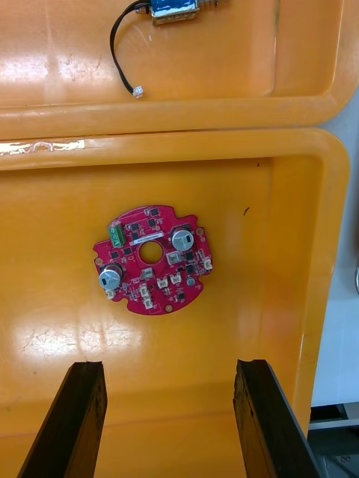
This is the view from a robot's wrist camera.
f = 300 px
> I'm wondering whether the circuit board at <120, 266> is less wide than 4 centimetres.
nope
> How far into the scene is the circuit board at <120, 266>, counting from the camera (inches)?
9.2 inches
